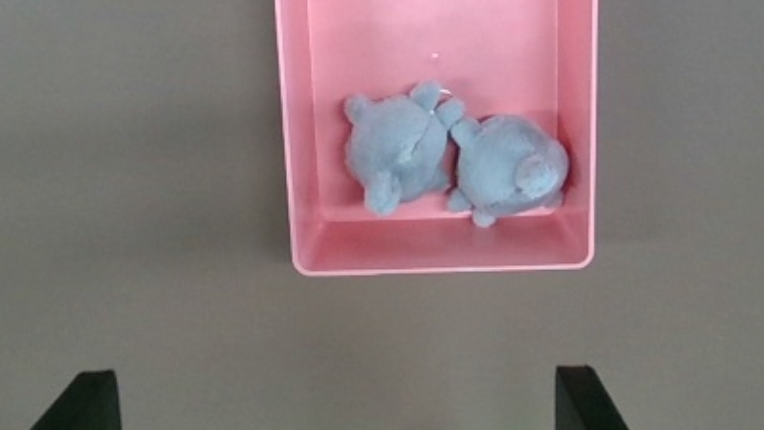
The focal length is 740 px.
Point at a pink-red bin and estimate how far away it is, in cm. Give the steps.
Location: (430, 258)
Endpoints: (278, 67), (597, 58)
Apparent span = √((597 - 278)² + (67 - 58)²) = 319 px
Real span ≈ 24.8 cm
Depth = focal length × real span / apparent span = 740 × 24.8 / 319 = 57.5 cm
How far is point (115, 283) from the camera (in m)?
0.71
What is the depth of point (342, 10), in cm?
65.5
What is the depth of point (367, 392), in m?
0.73
